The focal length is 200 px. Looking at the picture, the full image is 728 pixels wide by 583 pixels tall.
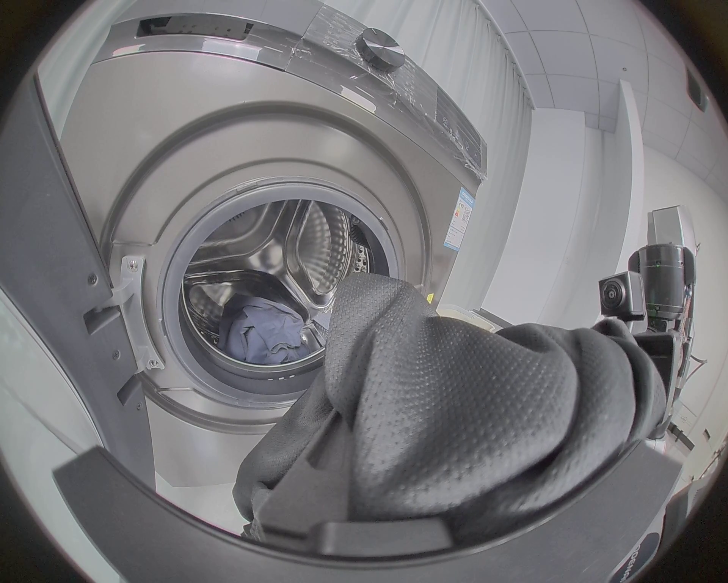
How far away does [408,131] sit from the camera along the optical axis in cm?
19.7

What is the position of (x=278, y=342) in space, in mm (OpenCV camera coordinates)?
(-157, 96, 339)

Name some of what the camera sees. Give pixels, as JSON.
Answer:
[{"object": "garment", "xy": [456, 425]}]

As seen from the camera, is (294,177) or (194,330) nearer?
(294,177)

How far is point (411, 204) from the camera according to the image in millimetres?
258

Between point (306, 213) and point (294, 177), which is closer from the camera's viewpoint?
point (294, 177)

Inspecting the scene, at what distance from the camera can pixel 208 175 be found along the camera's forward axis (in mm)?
126

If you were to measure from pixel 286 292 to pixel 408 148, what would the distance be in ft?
1.448

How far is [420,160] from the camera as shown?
0.227 meters

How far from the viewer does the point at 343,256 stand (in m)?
0.595

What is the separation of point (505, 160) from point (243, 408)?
2.280m

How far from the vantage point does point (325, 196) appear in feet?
0.623

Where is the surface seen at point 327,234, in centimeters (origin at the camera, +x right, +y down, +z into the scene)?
(-10.6, -16.1, 54.4)

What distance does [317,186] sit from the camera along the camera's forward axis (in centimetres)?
18.2

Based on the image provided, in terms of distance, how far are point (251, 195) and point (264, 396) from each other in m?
0.271

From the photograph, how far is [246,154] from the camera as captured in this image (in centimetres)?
13.7

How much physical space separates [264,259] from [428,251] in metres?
0.370

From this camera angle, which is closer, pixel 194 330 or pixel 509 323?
pixel 194 330
